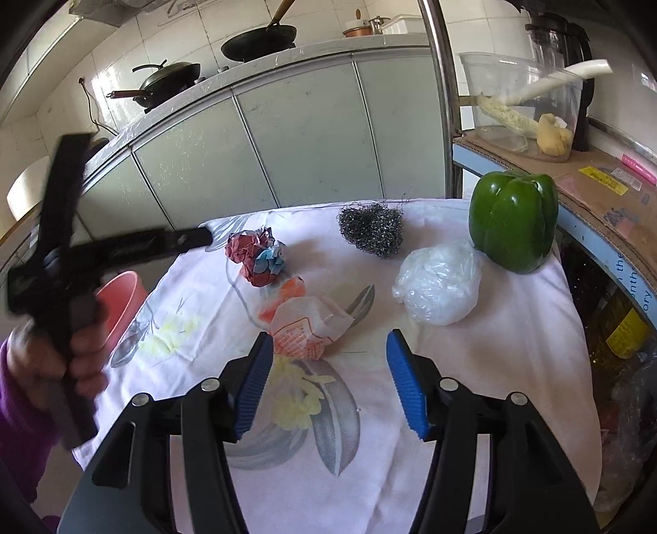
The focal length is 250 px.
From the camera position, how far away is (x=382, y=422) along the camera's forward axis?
0.143 meters

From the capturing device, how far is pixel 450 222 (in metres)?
0.251

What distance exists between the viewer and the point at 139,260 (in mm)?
122

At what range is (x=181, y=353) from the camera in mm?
225

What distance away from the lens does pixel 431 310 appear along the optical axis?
0.528 ft

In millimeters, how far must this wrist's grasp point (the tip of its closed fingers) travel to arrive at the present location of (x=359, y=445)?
78

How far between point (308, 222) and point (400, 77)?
753 mm

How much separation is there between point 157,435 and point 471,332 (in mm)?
199

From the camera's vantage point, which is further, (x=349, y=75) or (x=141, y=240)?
(x=349, y=75)

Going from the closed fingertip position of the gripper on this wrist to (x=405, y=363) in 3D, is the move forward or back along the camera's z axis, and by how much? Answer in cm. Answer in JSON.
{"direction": "back", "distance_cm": 3.8}

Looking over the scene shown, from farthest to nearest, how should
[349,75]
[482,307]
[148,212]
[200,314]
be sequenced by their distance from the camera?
1. [148,212]
2. [349,75]
3. [200,314]
4. [482,307]

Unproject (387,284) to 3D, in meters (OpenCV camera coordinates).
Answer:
(0.053, 0.012, 0.226)

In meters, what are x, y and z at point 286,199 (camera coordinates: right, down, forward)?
(-0.154, -0.255, 0.873)

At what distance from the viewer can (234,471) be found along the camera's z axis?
131 millimetres

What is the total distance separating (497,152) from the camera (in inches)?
11.41

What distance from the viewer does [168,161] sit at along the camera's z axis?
0.657 metres

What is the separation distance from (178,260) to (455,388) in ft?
1.295

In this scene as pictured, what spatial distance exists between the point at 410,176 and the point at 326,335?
3.061 ft

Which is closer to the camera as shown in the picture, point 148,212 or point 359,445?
point 359,445

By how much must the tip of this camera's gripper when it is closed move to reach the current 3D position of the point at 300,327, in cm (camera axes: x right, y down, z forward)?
(-2.0, 0.1, 3.9)

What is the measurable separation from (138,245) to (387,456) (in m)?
0.200

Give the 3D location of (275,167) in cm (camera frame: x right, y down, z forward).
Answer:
(-18.1, -34.7, 78.8)

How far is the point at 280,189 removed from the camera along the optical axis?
84.2 centimetres

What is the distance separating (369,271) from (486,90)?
1.320 feet

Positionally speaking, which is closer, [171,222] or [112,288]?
[112,288]

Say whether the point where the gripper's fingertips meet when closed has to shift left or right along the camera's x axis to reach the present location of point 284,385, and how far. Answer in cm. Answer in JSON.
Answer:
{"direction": "left", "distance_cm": 3.6}

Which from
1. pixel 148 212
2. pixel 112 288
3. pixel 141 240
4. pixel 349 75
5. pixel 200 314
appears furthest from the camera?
pixel 148 212
